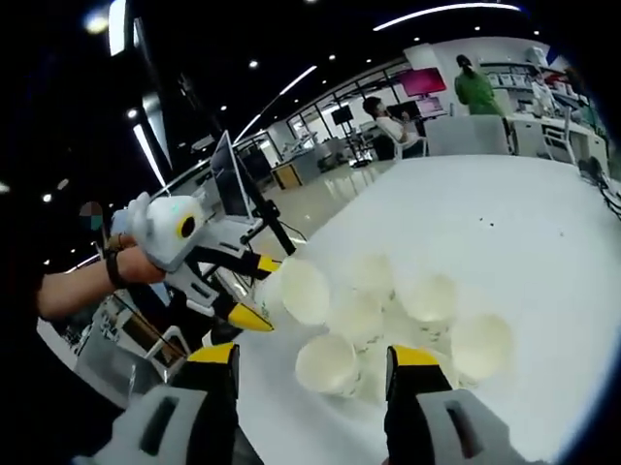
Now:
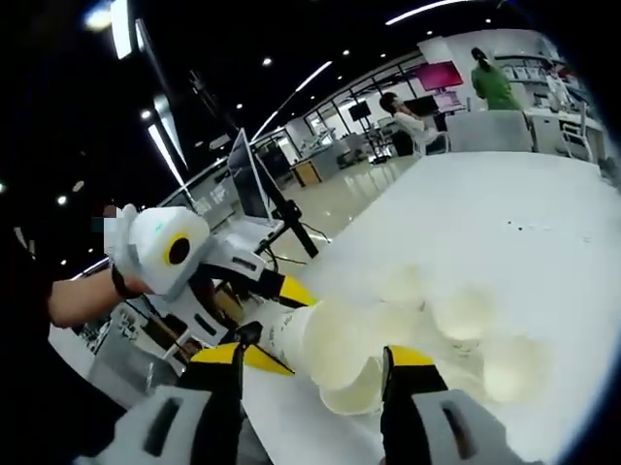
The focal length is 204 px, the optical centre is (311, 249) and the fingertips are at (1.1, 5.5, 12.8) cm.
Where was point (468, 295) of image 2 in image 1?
[434, 281]
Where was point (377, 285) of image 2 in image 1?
[351, 274]
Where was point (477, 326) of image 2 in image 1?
[444, 310]
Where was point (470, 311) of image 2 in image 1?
[437, 296]
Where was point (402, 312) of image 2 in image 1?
[373, 299]
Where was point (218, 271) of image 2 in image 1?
[208, 253]
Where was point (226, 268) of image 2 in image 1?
[215, 250]
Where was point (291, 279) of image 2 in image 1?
[266, 256]
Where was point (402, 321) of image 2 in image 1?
[374, 307]
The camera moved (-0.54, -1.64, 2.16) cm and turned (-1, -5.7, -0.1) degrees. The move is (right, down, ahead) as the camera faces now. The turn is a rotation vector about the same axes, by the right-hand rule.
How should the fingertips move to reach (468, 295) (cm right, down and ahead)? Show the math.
Same point in image 1: (434, 281)
Lens distortion: too large to triangulate
Depth by eye ≈ 17.7 cm
Right of the camera ≈ 17.8 cm
Down from the camera ≈ 5.3 cm
From the fingertips = (right, down, depth) - fingertips = (17.8, 5.3, 17.7) - (1.1, 5.5, 12.8) = (16.7, -0.2, 4.9) cm
Between the fingers? no
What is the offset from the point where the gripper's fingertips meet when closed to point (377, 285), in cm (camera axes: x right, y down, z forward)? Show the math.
Same point in image 1: (351, 274)
Lens distortion: small
With the camera's turn undone = (351, 274) rotated by (1, 5.7, 0.1) degrees = (372, 271)
Parallax in y = 271 - 285 = -14 px
Pixels from centre = 271 - 249 = 22 px
Depth = (focal length · move down - pixels from centre · move ahead) / parallax = (204 · (-1.64) - 22 · 2.16) / (-14) = (-334.56 - 47.52) / (-14) = -382.08 / (-14) = 27.3 cm
Right of the camera ≈ 9.3 cm
Down from the camera ≈ 5.1 cm
From the fingertips = (right, down, depth) - fingertips = (9.3, 5.1, 27.3) - (1.1, 5.5, 12.8) = (8.2, -0.4, 14.5) cm
Between the fingers? no
